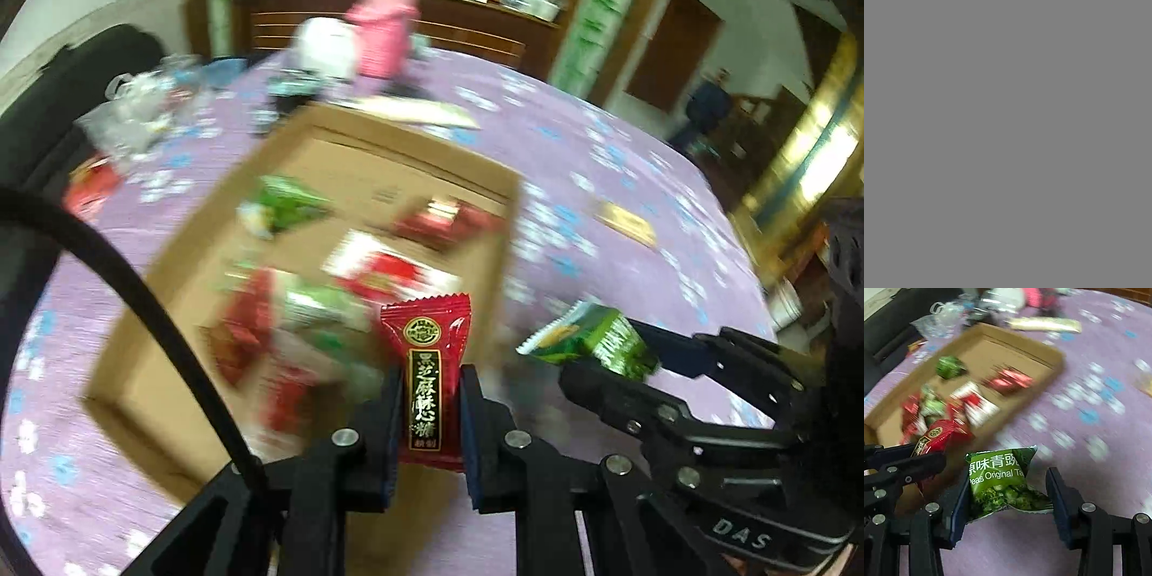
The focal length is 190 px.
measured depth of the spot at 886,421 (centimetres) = 29.7
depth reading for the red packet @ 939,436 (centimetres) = 15.7
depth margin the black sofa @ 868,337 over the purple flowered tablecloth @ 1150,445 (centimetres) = 65.5
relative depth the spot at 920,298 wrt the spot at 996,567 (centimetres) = 81.8
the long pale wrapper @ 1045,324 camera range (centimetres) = 32.5
